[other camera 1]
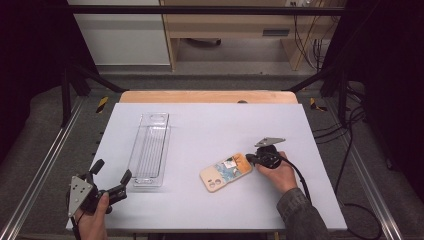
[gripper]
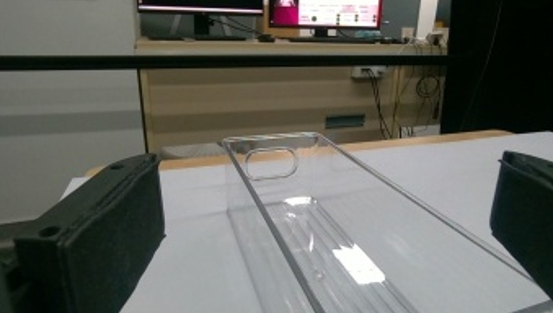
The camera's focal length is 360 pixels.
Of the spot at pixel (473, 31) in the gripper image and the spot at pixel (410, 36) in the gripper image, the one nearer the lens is the spot at pixel (473, 31) in the gripper image.
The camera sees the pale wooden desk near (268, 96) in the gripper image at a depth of 1.6 m.
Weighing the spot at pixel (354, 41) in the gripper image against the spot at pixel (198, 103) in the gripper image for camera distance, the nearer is the spot at pixel (198, 103) in the gripper image.
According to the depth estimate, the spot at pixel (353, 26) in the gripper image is 1.9 m from the camera.
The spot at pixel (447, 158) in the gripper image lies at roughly 0.5 m from the camera.
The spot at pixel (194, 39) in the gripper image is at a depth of 1.6 m.
